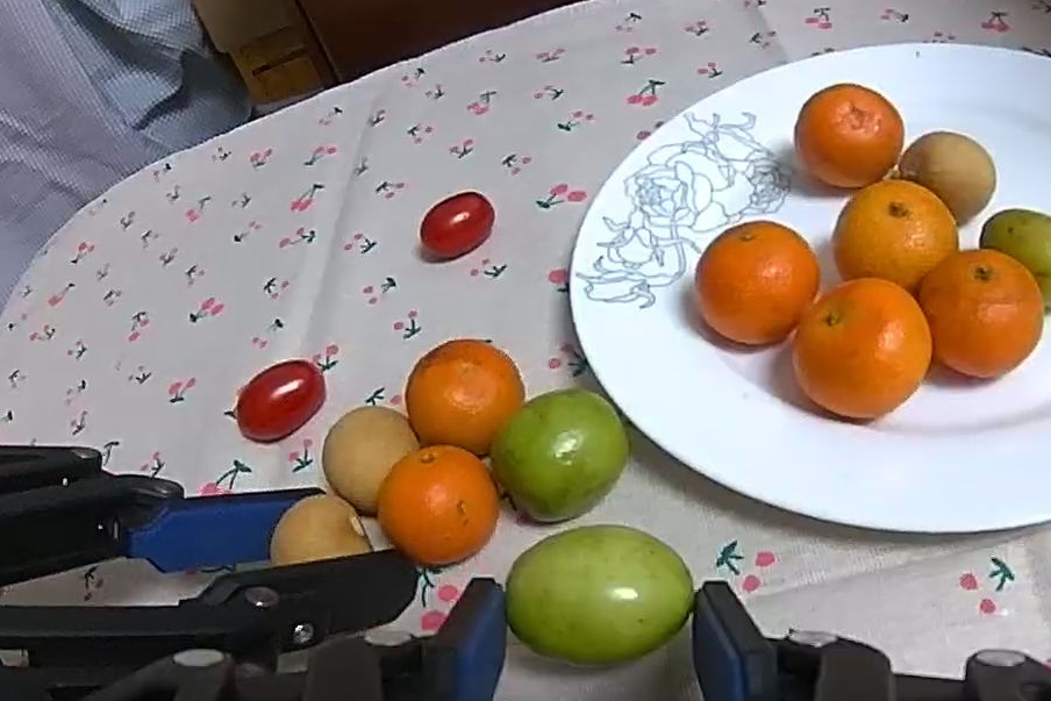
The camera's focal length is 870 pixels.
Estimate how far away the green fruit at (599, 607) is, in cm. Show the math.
Physical span ≈ 2.4 cm
Edges: (599, 526), (599, 663)
Span in pixels = 663 − 526 = 137 px
Distance from the camera = focal length × physical span / span in pixels = 870 × 2.4 / 137 = 15.2 cm
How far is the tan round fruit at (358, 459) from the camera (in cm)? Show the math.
Physical span ≈ 2.8 cm
Edges: (336, 493), (394, 409)
Span in pixels = √((394 − 336)² + (493 − 409)²) = 102 px
Distance from the camera = focal length × physical span / span in pixels = 870 × 2.8 / 102 = 23.9 cm
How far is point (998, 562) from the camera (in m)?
0.170
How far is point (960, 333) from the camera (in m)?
0.188
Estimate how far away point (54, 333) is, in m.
0.362
